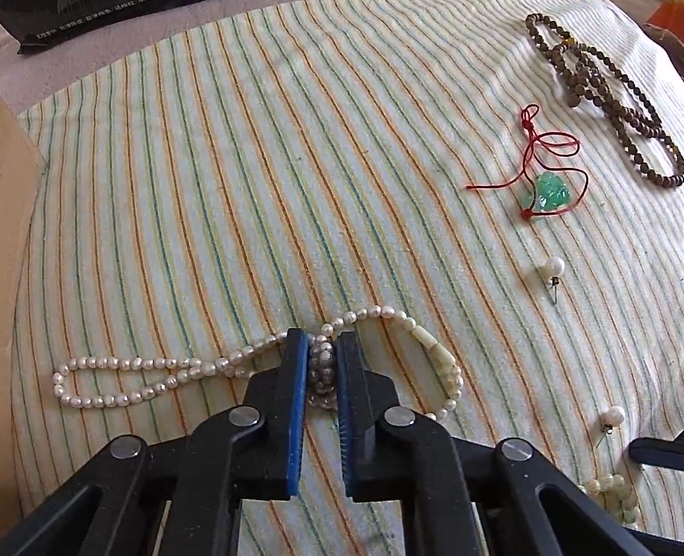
Give me the depth of the spot at pixel (22,380). Round it. -> 10 centimeters
Is the spot at pixel (451,395) nearer than 6 centimeters to the camera or not? -> Nope
Which of these two is further from the camera: the spot at pixel (267,309), the spot at pixel (238,70)? -> The spot at pixel (238,70)
